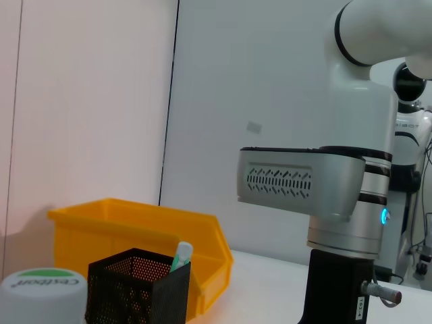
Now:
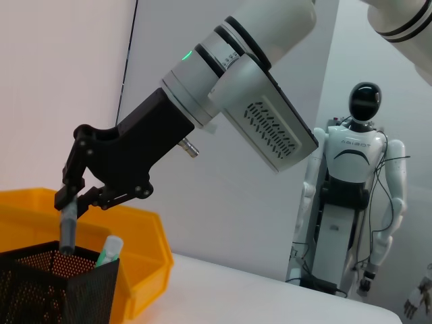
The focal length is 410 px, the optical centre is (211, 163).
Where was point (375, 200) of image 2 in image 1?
[427, 181]
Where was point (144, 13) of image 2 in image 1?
[185, 24]
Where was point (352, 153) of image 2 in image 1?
[401, 135]
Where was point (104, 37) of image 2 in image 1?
[151, 52]
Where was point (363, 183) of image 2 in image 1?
[414, 165]
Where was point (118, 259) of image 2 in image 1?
[189, 262]
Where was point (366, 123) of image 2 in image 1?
[412, 103]
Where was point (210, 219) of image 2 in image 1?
[261, 215]
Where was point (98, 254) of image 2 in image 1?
[172, 258]
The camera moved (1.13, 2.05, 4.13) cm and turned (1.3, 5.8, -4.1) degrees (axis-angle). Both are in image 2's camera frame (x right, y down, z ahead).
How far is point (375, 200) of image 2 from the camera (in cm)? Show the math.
Match in image 1: (427, 181)
Lens distortion: small
Corrected for the turn = (427, 181) rotated by (-1.3, -5.8, 4.1) degrees = (375, 203)
Disparity in y = 203 − 200 = 3 px, too small to triangulate
Depth by eye ≈ 246.8 cm
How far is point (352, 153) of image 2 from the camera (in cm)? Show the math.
Match in image 1: (401, 135)
Lens distortion: small
Corrected for the turn = (401, 135) rotated by (-1.3, -5.8, 4.1) degrees = (354, 157)
Disparity in y = 157 − 153 = 4 px, too small to triangulate
Depth by eye ≈ 226.4 cm
